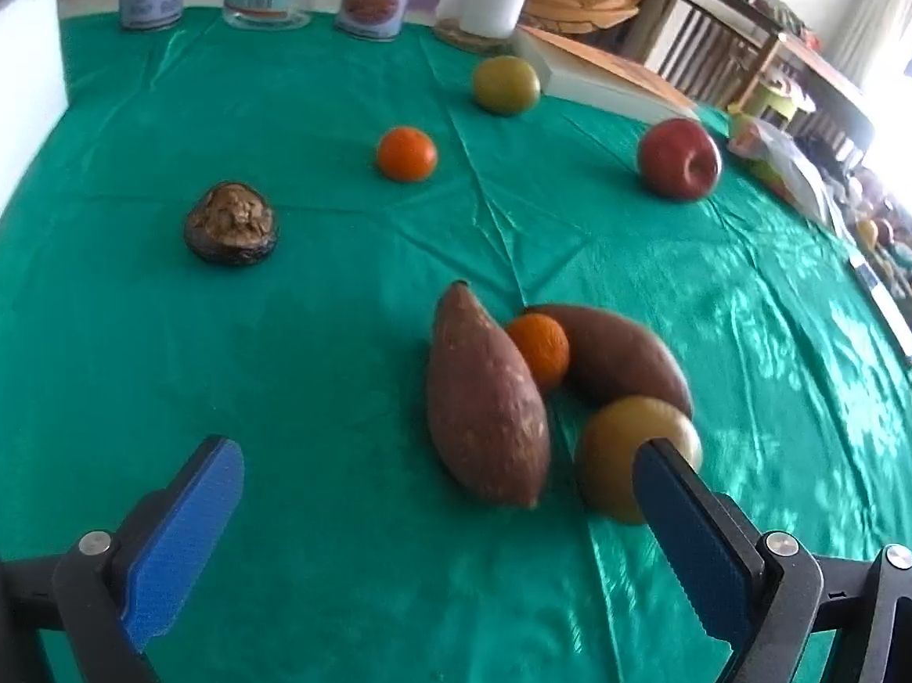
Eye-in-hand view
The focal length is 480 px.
Question: Suppose a cable pulls the red apple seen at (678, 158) and the small orange seen at (539, 338) toward the lens at the same speed. Does the red apple arrive first?
Answer: no

Question: Setting something down next to the red apple but not between the red apple and the small orange seen at (539, 338), which side of the red apple should it go, right or left?
Answer: right

Question: If this photo were rotated 90 degrees clockwise, would the sweet potato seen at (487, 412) be above or below the red apple?
Answer: above

Question: If a photographer sorted just the sweet potato and the red apple into near and far layers, would the sweet potato go in the background or the foreground?
Answer: the foreground

Question: If you scatter-plot the objects' pixel coordinates on matplotlib's default y-up axes without inverting them, which of the sweet potato or the red apple is plotted lower?
Answer: the red apple

Question: Rotating the picture 90 degrees counterclockwise, which would sit farther right, the small orange seen at (539, 338) or the red apple?
Answer: the small orange

